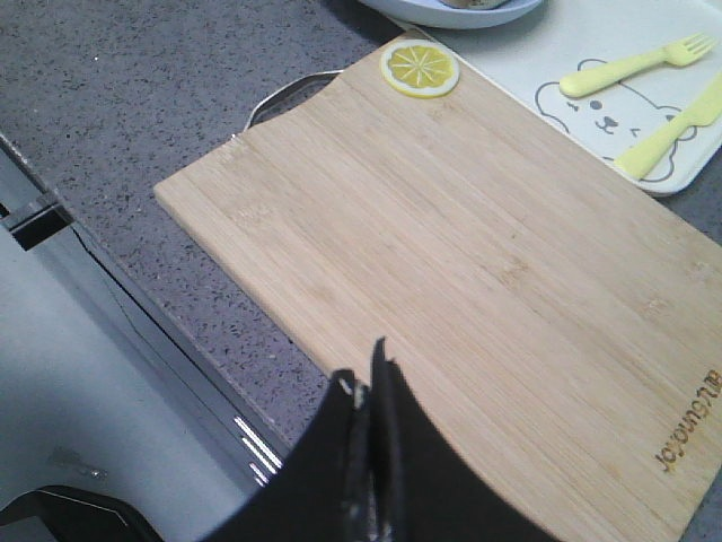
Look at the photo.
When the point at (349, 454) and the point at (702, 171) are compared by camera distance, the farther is the point at (702, 171).
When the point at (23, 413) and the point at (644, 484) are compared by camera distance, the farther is the point at (23, 413).
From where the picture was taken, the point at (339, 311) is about 30.8 cm away.
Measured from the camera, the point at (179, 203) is 33.4 cm away.
